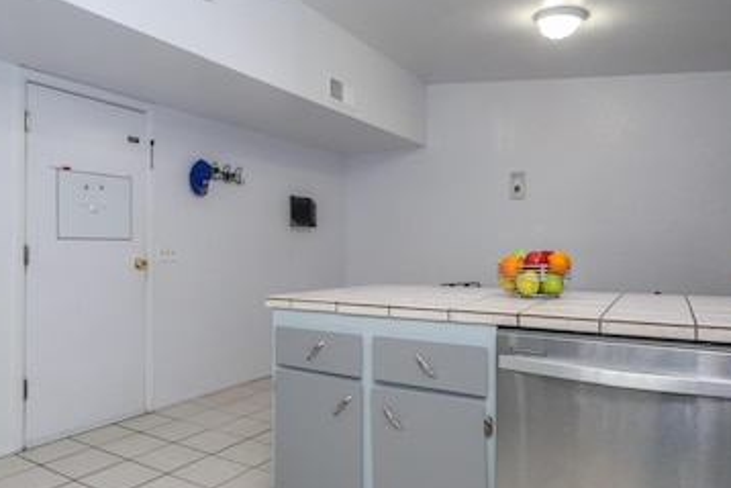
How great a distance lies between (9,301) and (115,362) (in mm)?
781

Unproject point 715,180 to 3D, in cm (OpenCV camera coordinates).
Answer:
(260, -47, 451)

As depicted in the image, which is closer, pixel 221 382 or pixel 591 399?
pixel 591 399

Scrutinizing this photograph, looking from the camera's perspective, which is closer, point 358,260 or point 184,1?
point 184,1

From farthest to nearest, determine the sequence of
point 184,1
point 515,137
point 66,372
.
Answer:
1. point 515,137
2. point 66,372
3. point 184,1

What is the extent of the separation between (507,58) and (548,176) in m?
1.09

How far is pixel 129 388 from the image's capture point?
3.36 meters

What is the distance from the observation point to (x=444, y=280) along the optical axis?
5.21 metres

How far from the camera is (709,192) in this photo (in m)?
4.53

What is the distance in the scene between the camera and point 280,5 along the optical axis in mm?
3083

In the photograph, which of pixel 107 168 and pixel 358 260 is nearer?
pixel 107 168

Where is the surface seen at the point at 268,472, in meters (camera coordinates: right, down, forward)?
(-0.48, 1.11, 2.60)

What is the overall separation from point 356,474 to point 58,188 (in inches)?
91.0

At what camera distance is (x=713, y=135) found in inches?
178

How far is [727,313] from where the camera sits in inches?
64.0

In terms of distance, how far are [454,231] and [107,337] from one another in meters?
3.14

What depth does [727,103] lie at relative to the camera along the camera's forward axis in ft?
14.7

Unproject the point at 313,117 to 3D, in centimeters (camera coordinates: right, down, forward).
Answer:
(-39, -88, 387)

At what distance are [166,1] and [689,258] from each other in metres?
4.15

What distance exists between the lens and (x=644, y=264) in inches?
183

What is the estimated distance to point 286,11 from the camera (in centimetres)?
314

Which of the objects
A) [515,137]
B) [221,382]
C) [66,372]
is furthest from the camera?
[515,137]

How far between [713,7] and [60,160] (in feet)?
12.4
